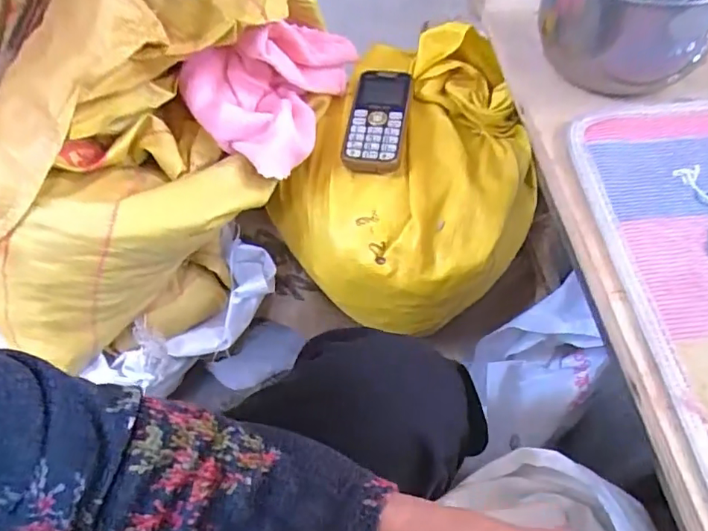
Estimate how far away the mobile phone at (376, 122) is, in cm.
52.7
